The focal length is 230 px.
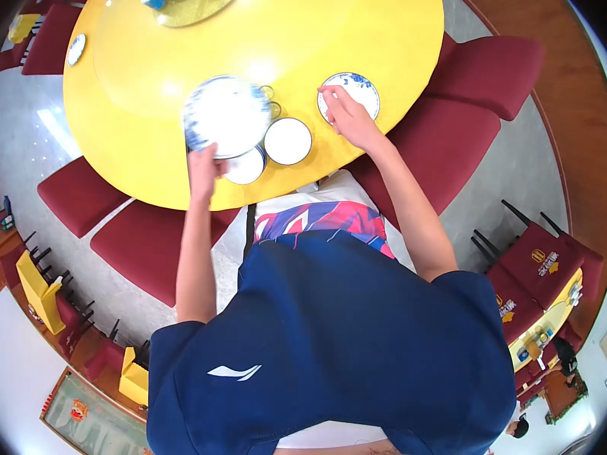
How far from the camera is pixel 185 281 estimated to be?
38.8 centimetres

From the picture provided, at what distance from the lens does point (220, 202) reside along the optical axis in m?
0.69

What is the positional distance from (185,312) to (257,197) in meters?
0.41

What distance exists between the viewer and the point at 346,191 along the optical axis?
2.094 feet

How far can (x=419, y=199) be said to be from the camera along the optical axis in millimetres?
341

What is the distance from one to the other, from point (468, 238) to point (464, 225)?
156 millimetres

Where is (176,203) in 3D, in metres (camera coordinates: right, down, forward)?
(-0.458, -0.090, 0.750)

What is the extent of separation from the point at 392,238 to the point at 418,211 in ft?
0.76

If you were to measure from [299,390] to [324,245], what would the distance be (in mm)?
227

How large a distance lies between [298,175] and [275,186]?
2.95 inches

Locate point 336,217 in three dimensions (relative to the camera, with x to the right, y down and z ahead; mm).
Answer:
(69, -20, 479)

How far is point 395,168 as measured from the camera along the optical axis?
34.7cm

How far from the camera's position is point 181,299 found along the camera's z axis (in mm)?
378

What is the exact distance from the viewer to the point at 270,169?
64.2 centimetres

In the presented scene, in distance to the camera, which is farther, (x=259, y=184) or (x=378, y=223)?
(x=259, y=184)

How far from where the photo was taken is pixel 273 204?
0.65m

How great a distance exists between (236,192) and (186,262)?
324 millimetres

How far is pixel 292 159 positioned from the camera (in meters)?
0.55

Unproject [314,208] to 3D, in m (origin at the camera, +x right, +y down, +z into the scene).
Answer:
(0.024, -0.041, 0.522)
